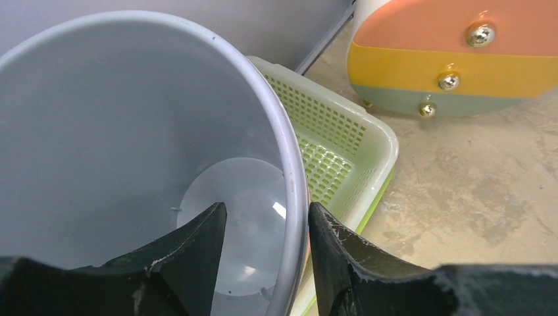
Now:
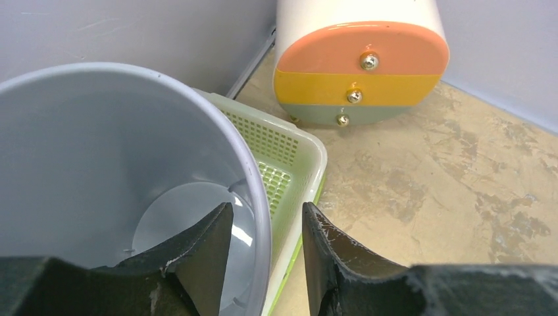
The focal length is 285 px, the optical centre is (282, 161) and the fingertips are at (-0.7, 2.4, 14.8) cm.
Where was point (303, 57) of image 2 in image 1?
[387, 28]
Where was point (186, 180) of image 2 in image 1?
[238, 153]
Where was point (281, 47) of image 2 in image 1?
[362, 13]
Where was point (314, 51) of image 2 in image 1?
[404, 19]
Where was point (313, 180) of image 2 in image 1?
[377, 175]
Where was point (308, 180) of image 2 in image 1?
[371, 175]
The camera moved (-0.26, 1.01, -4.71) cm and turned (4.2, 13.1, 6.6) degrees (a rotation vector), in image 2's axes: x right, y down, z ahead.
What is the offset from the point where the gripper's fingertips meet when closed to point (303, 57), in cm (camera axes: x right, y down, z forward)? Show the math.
Match in image 1: (387, 28)
Lens distortion: small
Corrected for the turn = (387, 28) rotated by (-4.2, -13.1, -6.6) degrees = (302, 52)
Disparity in y = 52 - 57 = -5 px, too small to triangulate
Depth by eye: about 34.2 cm
Right of the camera = (x - centre x) * depth / focal length = (303 - 282) * 34.2 / 285 = 2.5 cm
Down from the camera = (y - centre y) * depth / focal length = (57 - 161) * 34.2 / 285 = -12.5 cm
Offset = (right, down, depth) - fingertips = (2.5, -12.5, 34.2) - (-0.7, 2.4, 14.8) = (3.2, -14.9, 19.4) cm
Is that point where the fingertips would close? no
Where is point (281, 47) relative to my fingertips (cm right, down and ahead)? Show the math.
Match in image 1: (362, 13)
Lens distortion: small
Corrected for the turn = (362, 13) rotated by (-4.2, -13.1, -6.6) degrees = (278, 38)
Disparity in y = 38 - 47 = -9 px, too small to triangulate
Depth by eye: about 35.5 cm
Right of the camera = (x - centre x) * depth / focal length = (281 - 282) * 35.5 / 285 = -0.1 cm
Down from the camera = (y - centre y) * depth / focal length = (47 - 161) * 35.5 / 285 = -14.2 cm
Offset = (right, down, depth) - fingertips = (-0.1, -14.2, 35.5) - (-0.7, 2.4, 14.8) = (0.6, -16.6, 20.7) cm
Is that point where the fingertips would close? no
